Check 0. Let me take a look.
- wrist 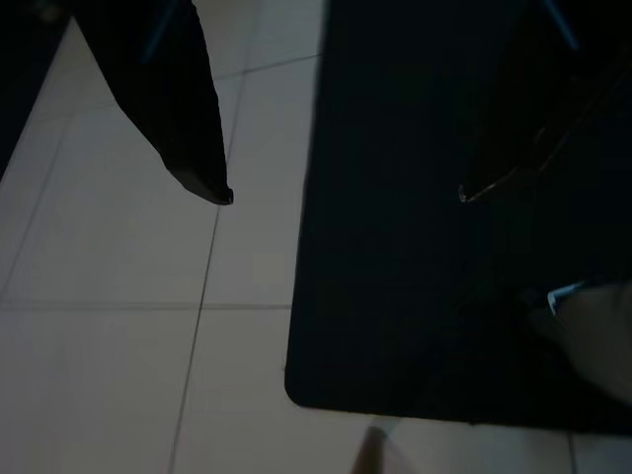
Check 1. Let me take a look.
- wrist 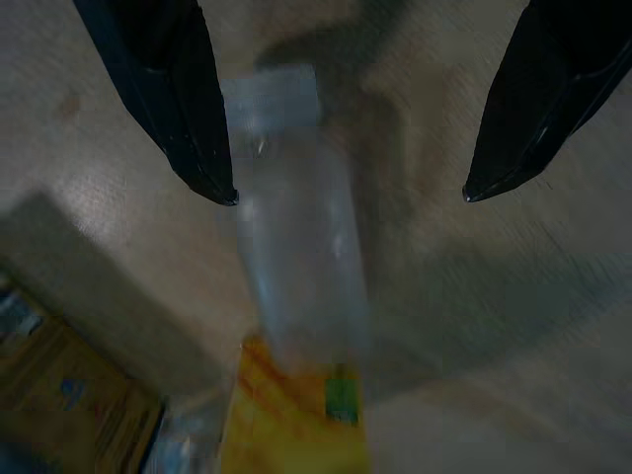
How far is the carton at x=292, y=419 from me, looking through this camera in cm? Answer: It's about 17.7 cm away.
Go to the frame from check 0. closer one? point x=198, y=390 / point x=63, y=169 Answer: Point x=198, y=390 is nearer the lens.
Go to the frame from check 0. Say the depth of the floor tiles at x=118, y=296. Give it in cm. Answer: Its depth is about 80.9 cm.
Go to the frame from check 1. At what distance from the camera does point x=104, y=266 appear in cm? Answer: About 20.3 cm from the camera.
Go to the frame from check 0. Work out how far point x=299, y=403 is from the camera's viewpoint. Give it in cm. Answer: Around 59.6 cm.
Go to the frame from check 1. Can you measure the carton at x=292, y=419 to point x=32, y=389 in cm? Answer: Estimated: 12.0 cm.
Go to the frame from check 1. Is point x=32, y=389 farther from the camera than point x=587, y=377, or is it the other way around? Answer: The more distant is point x=587, y=377.
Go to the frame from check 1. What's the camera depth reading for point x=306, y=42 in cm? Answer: About 15.5 cm from the camera.
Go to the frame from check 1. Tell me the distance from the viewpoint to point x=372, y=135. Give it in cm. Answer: The camera is 17.3 cm from point x=372, y=135.
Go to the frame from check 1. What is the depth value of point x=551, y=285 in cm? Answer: 21.2 cm.
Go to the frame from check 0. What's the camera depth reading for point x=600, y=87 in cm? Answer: Maybe 6.4 cm.
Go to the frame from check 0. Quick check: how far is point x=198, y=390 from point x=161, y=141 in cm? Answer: The distance is about 67.3 cm.
